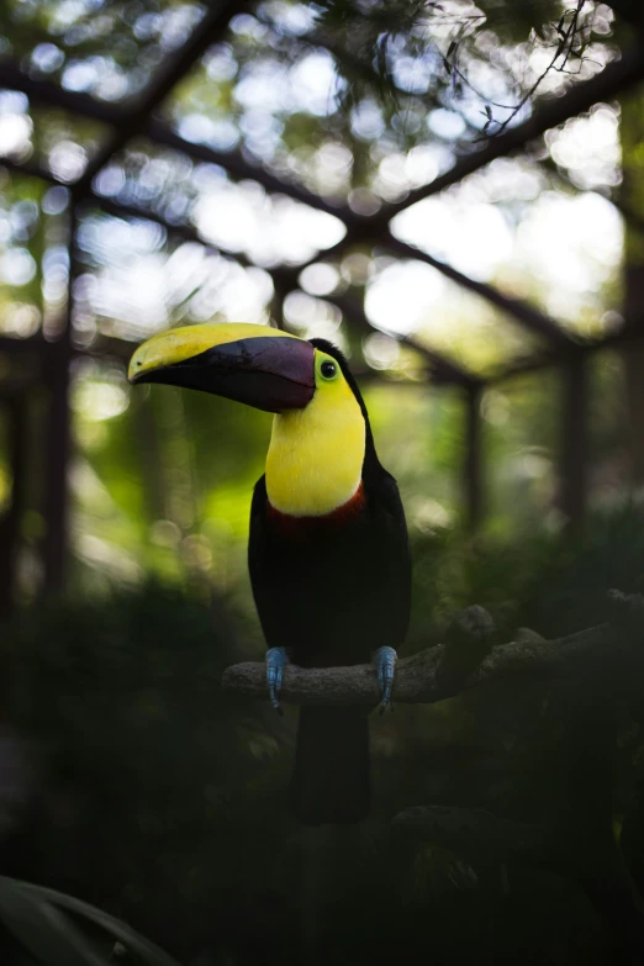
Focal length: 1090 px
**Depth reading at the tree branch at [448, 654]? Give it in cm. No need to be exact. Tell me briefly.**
Roughly 82 cm from the viewpoint.

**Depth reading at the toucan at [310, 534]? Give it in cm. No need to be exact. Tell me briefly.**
Roughly 95 cm from the viewpoint.

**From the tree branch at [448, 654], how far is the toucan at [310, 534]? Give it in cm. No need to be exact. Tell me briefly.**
Just about 19 cm.

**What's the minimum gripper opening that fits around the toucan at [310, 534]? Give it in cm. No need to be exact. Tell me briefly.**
Somewhere near 14 cm.

